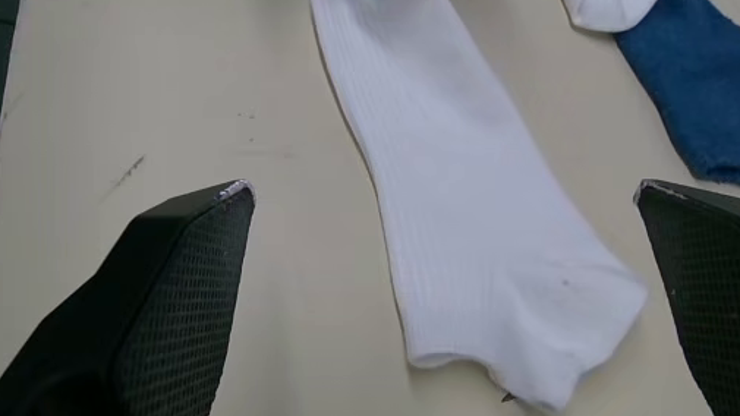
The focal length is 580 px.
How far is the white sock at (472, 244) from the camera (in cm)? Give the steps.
Physical size ≈ 18.8 cm
Edges: (312, 7), (572, 392)
Size in the image = √((572 − 312)² + (392 − 7)²) = 465 px
Distance from the camera = focal length × physical size ÷ size in the image = 580 × 18.8 ÷ 465 = 23.4 cm
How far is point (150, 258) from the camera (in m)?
0.07
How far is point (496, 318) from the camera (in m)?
0.20
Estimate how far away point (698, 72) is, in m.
0.29
